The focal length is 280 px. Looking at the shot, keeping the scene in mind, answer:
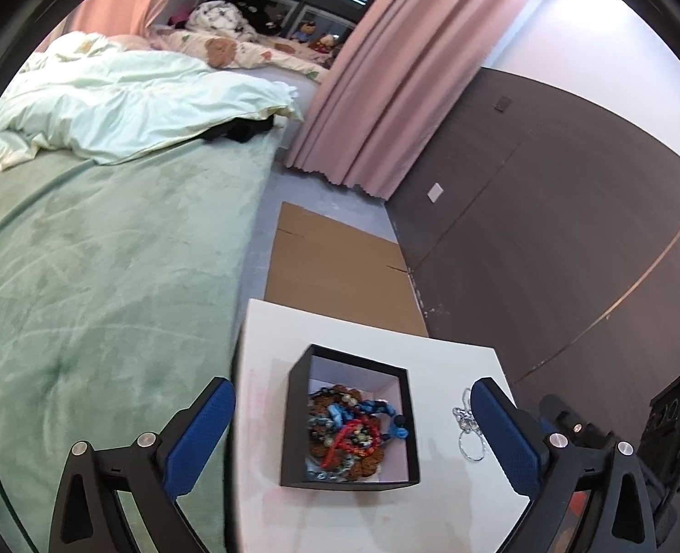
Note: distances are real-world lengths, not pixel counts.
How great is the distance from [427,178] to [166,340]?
1.522 meters

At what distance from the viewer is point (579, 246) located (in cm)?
60.5

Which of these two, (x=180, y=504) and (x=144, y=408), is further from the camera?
(x=144, y=408)

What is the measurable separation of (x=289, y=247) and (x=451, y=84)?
4.081 feet

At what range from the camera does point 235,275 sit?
32.7 cm

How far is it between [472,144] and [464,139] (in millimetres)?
89

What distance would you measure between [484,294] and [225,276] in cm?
89.1

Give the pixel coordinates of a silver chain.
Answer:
[468,426]

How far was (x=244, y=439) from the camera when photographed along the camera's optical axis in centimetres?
19.7

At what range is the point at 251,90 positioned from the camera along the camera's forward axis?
0.577 m

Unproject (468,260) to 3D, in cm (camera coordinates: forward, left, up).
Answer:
(103.6, -50.9, 6.8)

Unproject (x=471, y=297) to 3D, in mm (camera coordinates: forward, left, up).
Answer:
(973, -492, -72)

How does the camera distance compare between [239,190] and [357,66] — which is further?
[357,66]

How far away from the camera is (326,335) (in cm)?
32.1

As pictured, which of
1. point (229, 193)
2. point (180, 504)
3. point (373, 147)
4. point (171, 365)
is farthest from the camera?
point (373, 147)

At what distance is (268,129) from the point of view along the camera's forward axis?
26.82 inches

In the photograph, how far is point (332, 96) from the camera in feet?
4.118

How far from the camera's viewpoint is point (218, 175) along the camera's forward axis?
0.451 metres

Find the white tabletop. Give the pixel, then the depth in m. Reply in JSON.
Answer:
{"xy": [441, 506], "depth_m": 0.216}
